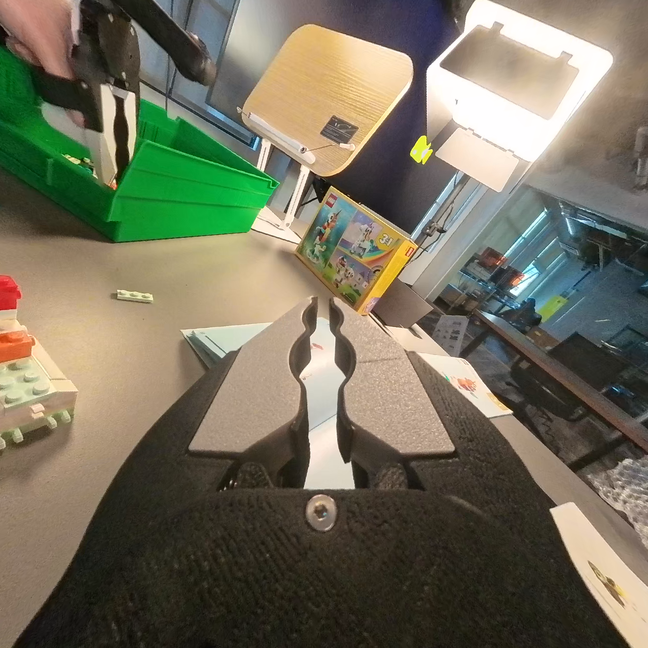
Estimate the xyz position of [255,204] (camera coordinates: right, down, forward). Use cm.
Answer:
(-11.3, -19.6, 44.6)

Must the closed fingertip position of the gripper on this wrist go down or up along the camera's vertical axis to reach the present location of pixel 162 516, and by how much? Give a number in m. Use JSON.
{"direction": "down", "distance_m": 0.051}

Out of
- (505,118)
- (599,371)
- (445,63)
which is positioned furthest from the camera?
(599,371)

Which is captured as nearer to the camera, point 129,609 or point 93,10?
point 129,609

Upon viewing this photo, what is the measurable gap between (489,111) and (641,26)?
355.8 centimetres

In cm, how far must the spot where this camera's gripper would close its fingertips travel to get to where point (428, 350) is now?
41.3

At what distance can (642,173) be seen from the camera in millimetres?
3117

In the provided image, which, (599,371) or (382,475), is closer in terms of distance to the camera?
(382,475)

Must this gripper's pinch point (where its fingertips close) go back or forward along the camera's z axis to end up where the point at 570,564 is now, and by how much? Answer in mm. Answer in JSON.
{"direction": "back", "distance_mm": 106}

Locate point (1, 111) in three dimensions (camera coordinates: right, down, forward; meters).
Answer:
(-0.337, -0.222, 0.284)

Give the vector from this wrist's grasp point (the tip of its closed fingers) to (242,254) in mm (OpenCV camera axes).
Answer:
(-123, -92, 257)

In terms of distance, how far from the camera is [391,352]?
95 millimetres

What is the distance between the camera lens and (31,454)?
4.64 inches

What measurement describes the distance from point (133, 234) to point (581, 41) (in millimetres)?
596

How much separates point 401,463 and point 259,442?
34 millimetres

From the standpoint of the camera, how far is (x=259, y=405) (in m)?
0.076

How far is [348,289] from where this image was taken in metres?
0.460

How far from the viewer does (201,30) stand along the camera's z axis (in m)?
2.029

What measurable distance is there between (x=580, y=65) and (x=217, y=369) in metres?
0.579

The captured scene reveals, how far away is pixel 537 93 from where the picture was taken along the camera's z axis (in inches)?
14.43

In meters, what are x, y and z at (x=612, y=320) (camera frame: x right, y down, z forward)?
(4.744, -0.064, 4.472)

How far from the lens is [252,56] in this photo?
3.773 feet

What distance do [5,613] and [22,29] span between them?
394 millimetres

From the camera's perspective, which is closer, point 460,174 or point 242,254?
point 242,254

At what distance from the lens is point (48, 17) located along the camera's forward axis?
229 millimetres

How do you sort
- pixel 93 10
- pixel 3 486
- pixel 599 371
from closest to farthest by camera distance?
pixel 3 486 → pixel 93 10 → pixel 599 371

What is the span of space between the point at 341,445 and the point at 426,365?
38 mm
